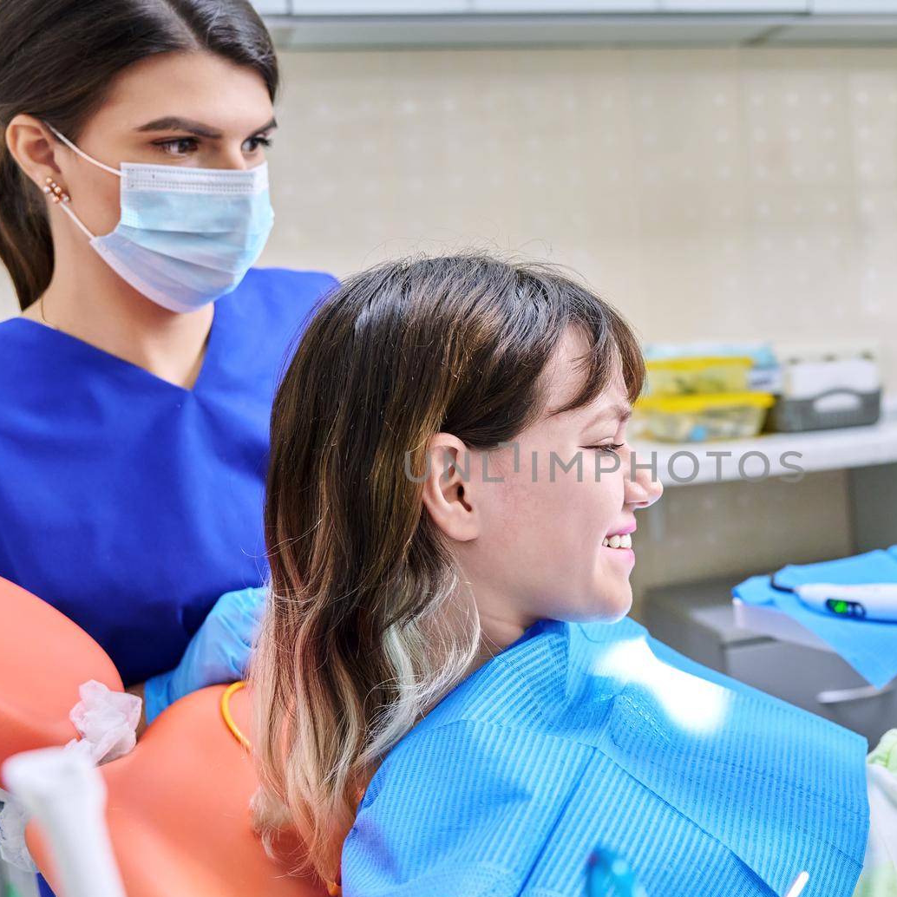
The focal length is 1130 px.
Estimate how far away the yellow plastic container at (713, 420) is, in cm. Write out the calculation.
Edge pixels: (634, 415), (770, 408)
Actual size ~ 30.6 cm
Apparent size = sqrt((770 - 634)**2 + (415 - 408)**2) = 136 px
Depth = focal length * actual size / apparent size = 1130 * 30.6 / 136 = 254.2 cm
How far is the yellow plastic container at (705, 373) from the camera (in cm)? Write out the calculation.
Edge pixels: (646, 376), (749, 374)
Actual size ~ 23.2 cm
Apparent size = sqrt((749 - 646)**2 + (376 - 374)**2) = 103 px
Depth = focal length * actual size / apparent size = 1130 * 23.2 / 103 = 254.5 cm
